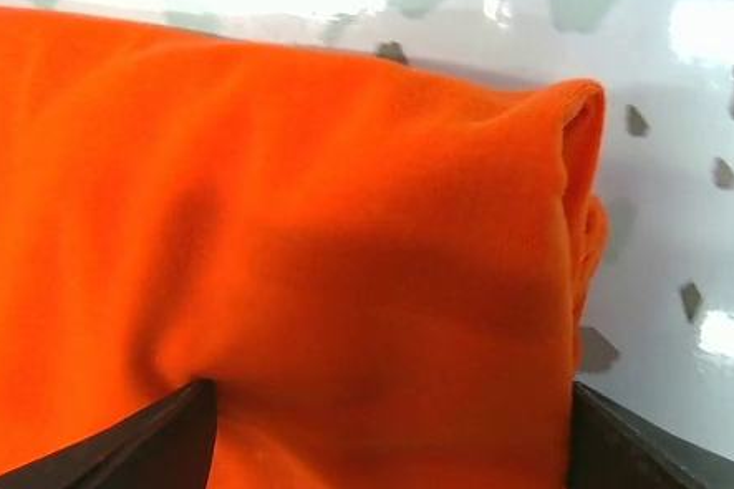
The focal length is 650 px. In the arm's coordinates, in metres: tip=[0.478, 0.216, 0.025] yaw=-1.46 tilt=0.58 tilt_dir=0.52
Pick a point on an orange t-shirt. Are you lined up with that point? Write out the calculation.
Orange t-shirt: at (105, 213)
Where the gripper would land: (383, 391)
Offset right in the picture ≈ -0.055 m
Offset up in the picture ≈ 0.042 m
Picture right, in the arm's axes = (cos(yaw), sin(yaw)) = (cos(-1.46), sin(-1.46)) = (0.111, -0.994)
Picture up, in the arm's axes = (-sin(yaw), cos(yaw)) = (0.994, 0.111)
Move = offset right * picture right + offset up * picture up = -0.055 * (0.111, -0.994) + 0.042 * (0.994, 0.111) = (0.036, 0.059) m
Goal = tip + move = (0.478, 0.216) + (0.036, 0.059) = (0.514, 0.275) m
Length of the move = sqrt(0.036^2 + 0.059^2) = 0.069 m
Lined up (within 0.02 m)? 0.069 >= 0.02, so no
